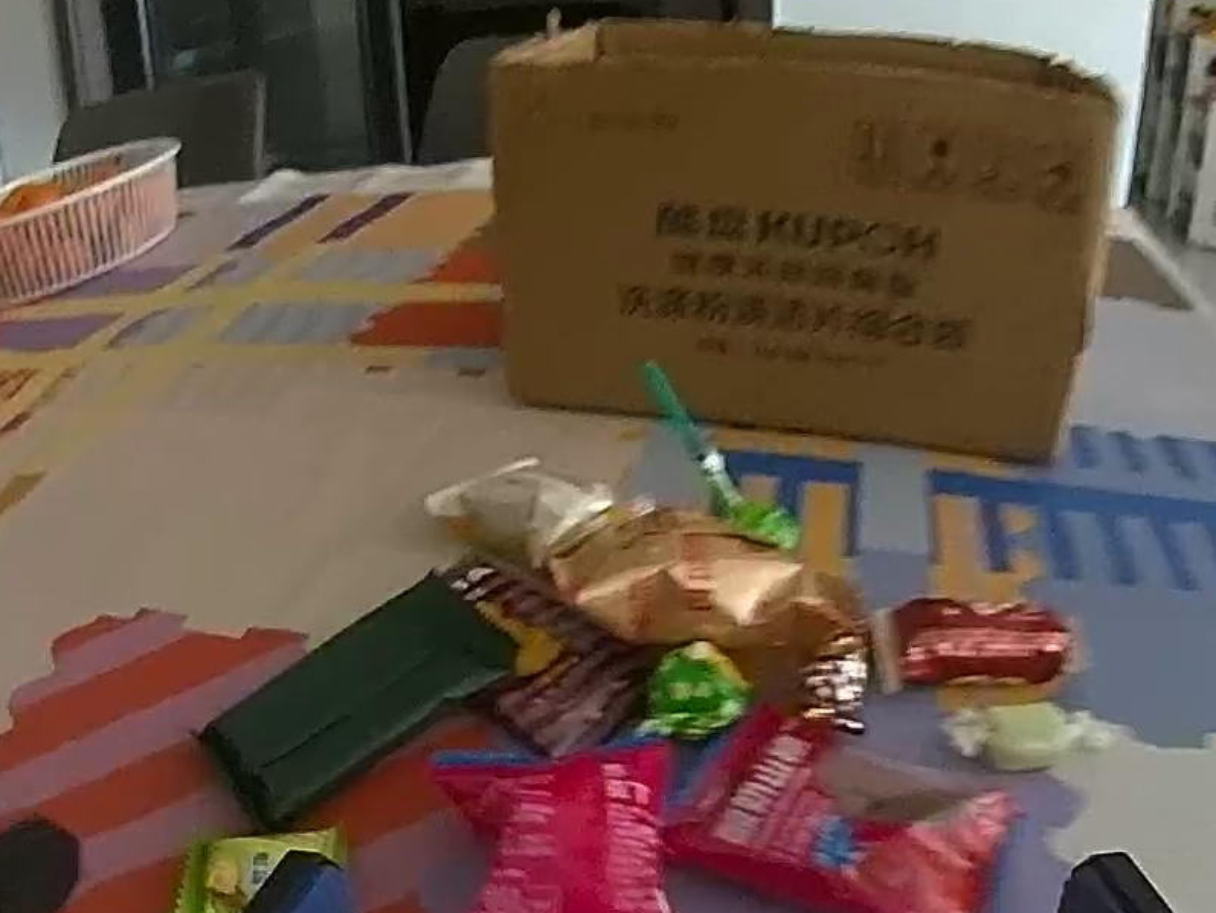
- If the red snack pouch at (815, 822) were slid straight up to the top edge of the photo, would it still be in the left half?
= no
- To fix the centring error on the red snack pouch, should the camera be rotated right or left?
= right
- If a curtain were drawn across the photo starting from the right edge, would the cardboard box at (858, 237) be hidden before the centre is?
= yes
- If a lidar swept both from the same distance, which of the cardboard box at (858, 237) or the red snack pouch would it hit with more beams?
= the cardboard box
